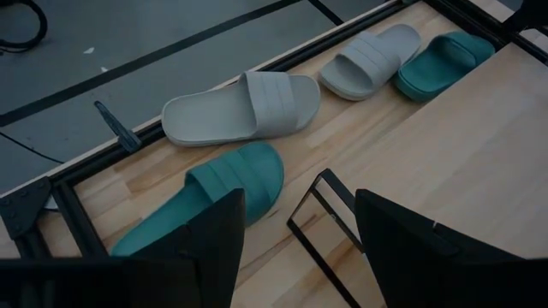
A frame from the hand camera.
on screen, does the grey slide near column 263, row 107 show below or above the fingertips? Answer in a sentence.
The grey slide near column 263, row 107 appears above the fingertips in the photo.
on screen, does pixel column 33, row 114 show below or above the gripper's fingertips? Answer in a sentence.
Pixel column 33, row 114 appears above the gripper's fingertips in the image.
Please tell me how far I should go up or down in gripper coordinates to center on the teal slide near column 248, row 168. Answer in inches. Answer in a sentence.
Move 3.6 in down.
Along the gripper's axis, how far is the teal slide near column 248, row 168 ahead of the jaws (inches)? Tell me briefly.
Around 10.3 in to go.
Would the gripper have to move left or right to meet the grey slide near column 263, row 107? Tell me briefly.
Left, I think.
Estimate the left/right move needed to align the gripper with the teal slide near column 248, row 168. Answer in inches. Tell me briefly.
Maybe 1.9 in left.
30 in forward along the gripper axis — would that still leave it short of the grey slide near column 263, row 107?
Nope.
